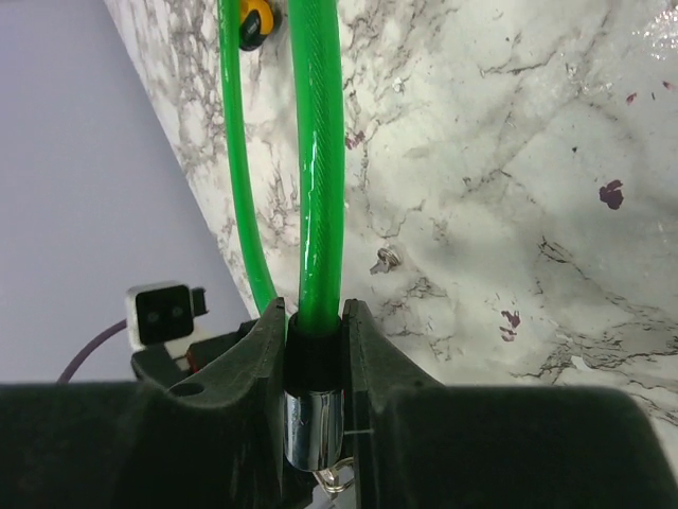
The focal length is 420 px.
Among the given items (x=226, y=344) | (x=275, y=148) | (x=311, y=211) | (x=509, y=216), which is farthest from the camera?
(x=275, y=148)

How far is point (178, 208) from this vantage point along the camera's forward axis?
2.441 feet

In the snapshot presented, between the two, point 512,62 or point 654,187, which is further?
point 512,62

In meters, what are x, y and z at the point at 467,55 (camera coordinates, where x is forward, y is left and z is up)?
(0.157, -0.048, 0.077)

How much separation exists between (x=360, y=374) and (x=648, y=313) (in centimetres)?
11.4

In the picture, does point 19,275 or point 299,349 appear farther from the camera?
point 19,275

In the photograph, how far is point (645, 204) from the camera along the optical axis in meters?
0.126

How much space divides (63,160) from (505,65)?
75.1cm

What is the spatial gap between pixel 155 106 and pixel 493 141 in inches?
26.24

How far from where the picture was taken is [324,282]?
0.119 m

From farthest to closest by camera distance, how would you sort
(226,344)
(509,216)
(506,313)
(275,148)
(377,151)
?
(275,148) > (226,344) > (377,151) > (506,313) > (509,216)

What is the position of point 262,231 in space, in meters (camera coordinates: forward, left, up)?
(0.467, 0.090, 0.029)

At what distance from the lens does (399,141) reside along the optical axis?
0.689 feet

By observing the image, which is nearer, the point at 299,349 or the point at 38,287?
the point at 299,349

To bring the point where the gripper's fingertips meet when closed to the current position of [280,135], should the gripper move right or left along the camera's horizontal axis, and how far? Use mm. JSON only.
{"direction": "left", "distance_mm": 43}

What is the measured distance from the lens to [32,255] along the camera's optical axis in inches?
25.47

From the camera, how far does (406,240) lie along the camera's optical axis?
0.792 ft

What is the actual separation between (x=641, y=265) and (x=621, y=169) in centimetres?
3.3

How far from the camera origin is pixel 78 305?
0.665m

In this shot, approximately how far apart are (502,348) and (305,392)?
122 millimetres

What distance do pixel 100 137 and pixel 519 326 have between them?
0.754 m

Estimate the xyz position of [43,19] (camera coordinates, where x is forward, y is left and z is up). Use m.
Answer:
(0.693, 0.503, 0.401)

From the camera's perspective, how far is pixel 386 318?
0.992ft

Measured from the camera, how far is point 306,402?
130 mm

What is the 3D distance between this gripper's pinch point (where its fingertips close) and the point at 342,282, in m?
0.191

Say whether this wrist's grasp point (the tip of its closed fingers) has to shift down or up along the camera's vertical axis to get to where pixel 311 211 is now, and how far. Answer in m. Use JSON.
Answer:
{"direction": "up", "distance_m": 0.032}

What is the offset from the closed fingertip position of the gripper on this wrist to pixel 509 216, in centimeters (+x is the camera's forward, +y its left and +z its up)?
(2.3, -7.5, 3.6)
